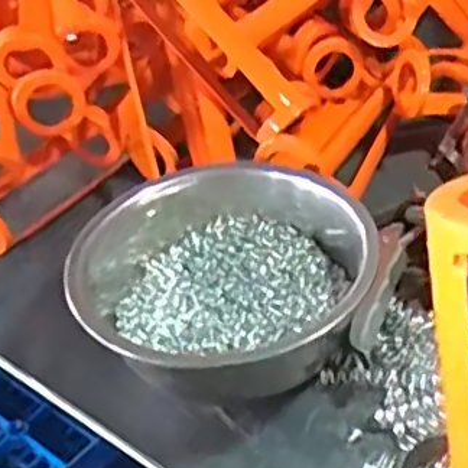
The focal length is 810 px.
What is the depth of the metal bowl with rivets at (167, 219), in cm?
52.4
